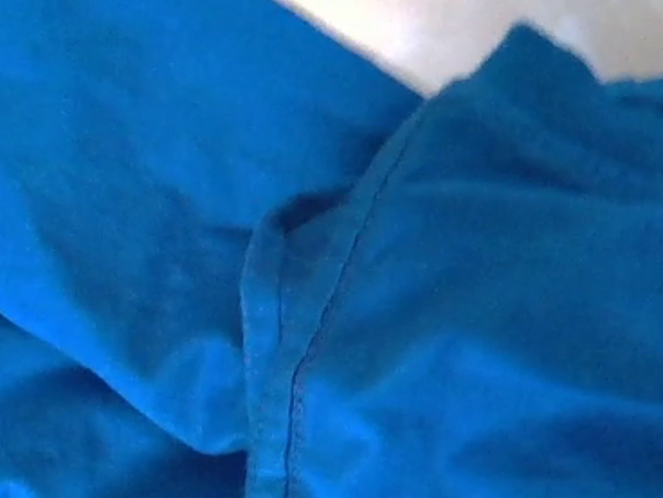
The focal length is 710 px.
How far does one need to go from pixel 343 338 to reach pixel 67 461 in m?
0.09

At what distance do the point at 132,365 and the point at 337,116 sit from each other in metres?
0.09

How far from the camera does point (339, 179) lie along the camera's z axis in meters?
0.20

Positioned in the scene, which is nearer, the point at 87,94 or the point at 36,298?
the point at 36,298

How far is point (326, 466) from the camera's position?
140 mm

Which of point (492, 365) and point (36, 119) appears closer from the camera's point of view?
point (492, 365)

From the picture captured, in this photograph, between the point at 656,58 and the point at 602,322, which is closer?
the point at 602,322

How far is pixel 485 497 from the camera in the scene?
0.14 meters

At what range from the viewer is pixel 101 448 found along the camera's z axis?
17.8cm

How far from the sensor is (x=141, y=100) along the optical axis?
0.20 meters

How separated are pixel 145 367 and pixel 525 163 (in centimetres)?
10.1

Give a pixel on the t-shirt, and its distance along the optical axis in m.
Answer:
(125,224), 0.199 m

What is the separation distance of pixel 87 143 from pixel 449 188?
111 millimetres

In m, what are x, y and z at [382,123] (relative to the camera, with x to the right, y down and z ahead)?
(0.014, -0.034, 0.202)

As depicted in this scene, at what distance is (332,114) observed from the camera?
0.660 feet

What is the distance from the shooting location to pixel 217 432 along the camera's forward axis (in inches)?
6.91

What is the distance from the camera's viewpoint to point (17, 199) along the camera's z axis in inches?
7.26

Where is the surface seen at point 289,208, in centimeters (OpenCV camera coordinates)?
(-1.1, -1.0, 18.8)
